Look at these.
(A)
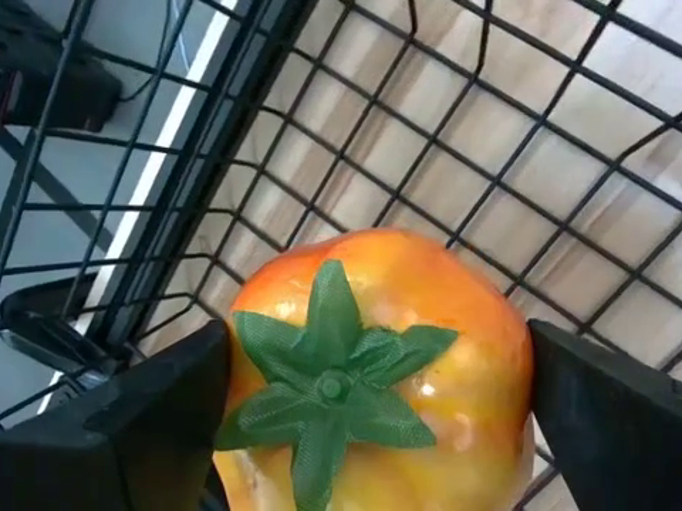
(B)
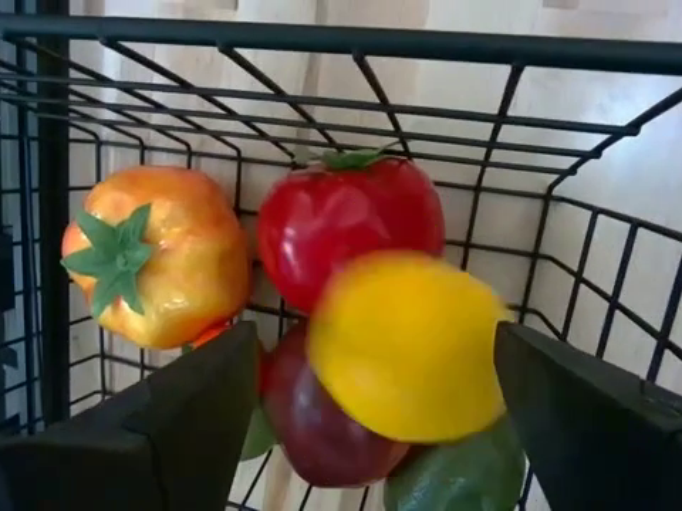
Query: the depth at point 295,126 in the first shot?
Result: Roughly 19.3cm
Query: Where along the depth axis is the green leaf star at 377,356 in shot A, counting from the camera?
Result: Roughly 8.7cm
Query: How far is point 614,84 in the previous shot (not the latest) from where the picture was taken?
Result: Roughly 14.3cm
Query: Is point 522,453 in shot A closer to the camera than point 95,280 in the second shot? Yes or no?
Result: Yes
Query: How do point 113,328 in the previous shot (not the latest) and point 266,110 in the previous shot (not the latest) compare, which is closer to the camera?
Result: Point 266,110 in the previous shot (not the latest)
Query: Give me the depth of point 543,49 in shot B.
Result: Roughly 7.4cm
